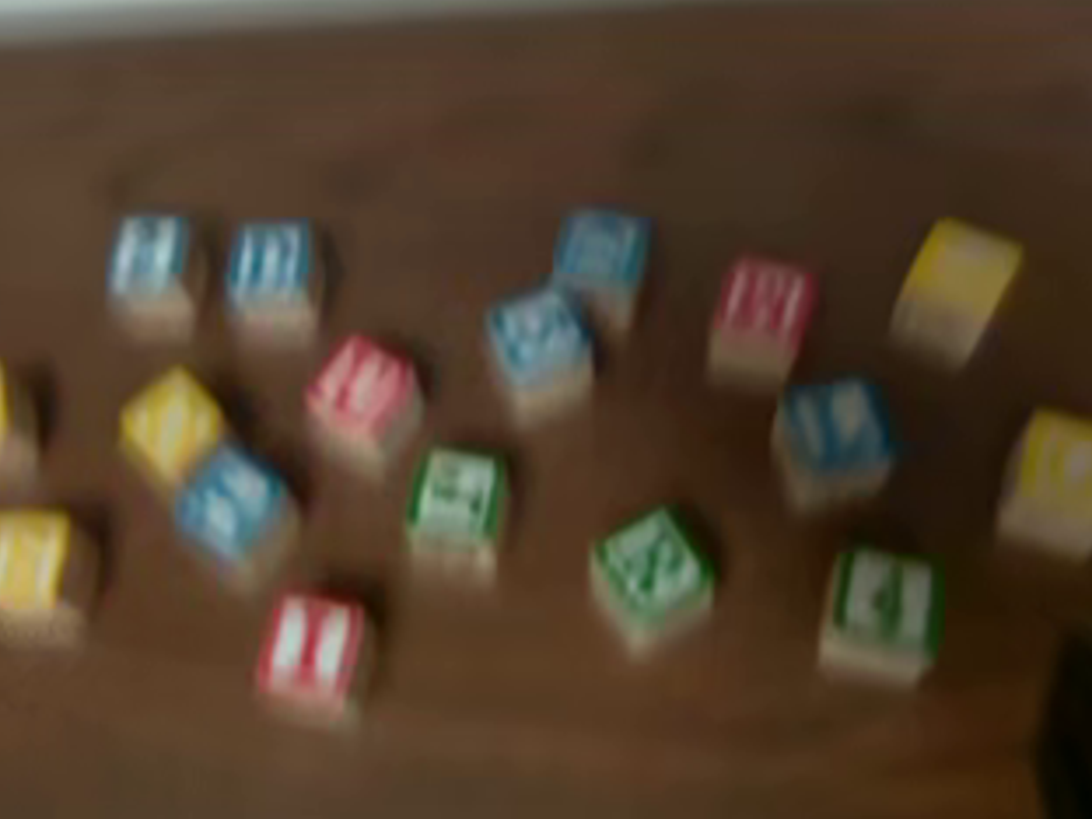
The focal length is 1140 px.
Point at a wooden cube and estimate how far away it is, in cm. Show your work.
Position in the image: (1076, 453)
Endpoints: (1051, 552), (1084, 420)
Span in pixels = √((1084 - 1051)² + (552 - 420)²) = 136 px
True span ≈ 4.6 cm
Distance = focal length × true span / span in pixels = 1140 × 4.6 / 136 = 38.6 cm
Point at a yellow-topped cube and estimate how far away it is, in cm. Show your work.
Position in the image: (173, 418)
Endpoints: (134, 463), (204, 394)
Span in pixels = √((204 - 134)² + (463 - 394)²) = 98 px
True span ≈ 3.5 cm
Distance = focal length × true span / span in pixels = 1140 × 3.5 / 98 = 40.7 cm
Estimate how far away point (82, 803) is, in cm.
38.3
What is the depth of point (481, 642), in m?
0.39
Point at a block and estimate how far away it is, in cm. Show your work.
Position in the image: (967, 267)
Endpoints: (920, 356), (983, 231)
Span in pixels = √((983 - 920)² + (356 - 231)²) = 140 px
True span ≈ 5.0 cm
Distance = focal length × true span / span in pixels = 1140 × 5.0 / 140 = 40.7 cm
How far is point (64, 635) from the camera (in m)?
0.41
